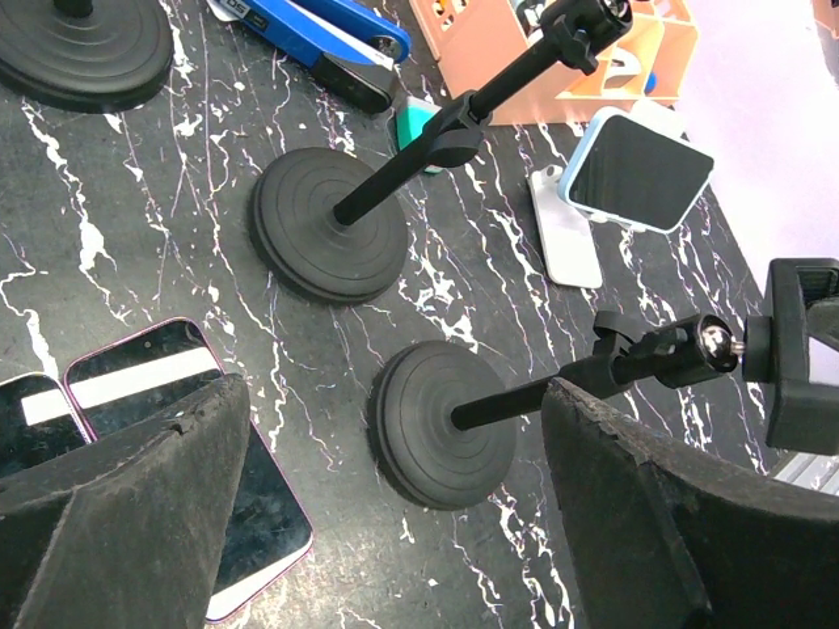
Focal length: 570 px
Q1. Name the object, the stand located at column 79, row 53 or the phone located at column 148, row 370, that is farther from the gripper's fingertips.
A1. the stand

Q2. To bring the phone to the blue stapler, is the motion to the right or to the left in the image?
A2. right

Q3. To bring the blue stapler over to the phone, does the robot need to move it down or up in the image?
A3. down

